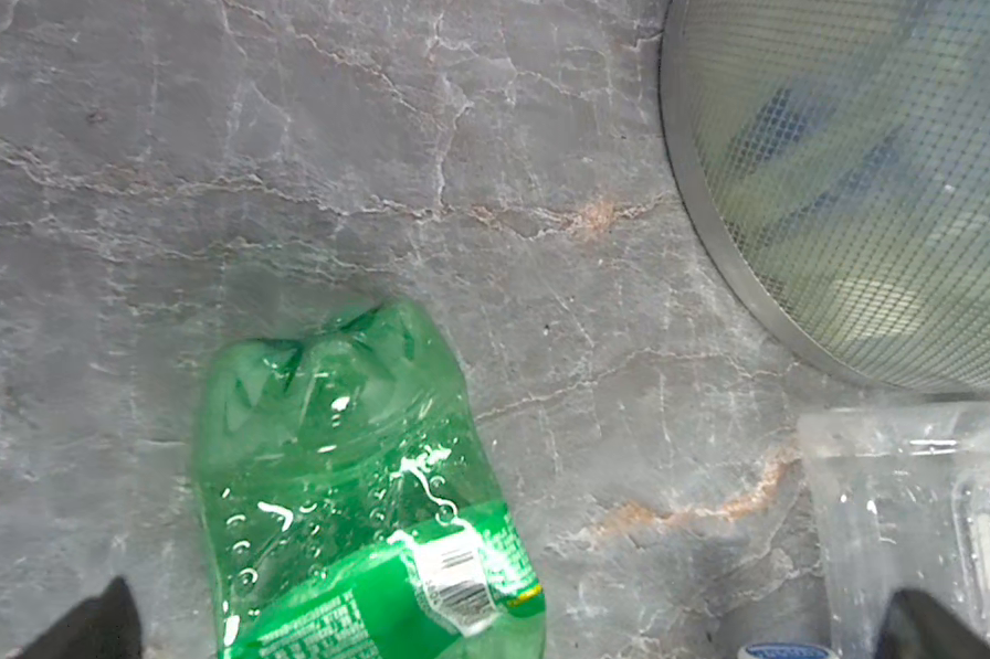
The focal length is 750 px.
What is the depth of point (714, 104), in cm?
27.3
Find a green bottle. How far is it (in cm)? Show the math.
Pixel: (381, 608)
Opposite edges: (217, 630), (539, 586)
Apparent span = sqrt((539 - 217)^2 + (630 - 586)^2) = 325 px
Physical span: about 8.7 cm
Distance from the camera = focal length * physical span / apparent span = 750 * 8.7 / 325 = 20.1 cm
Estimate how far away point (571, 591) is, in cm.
24.4
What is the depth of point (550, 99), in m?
0.286
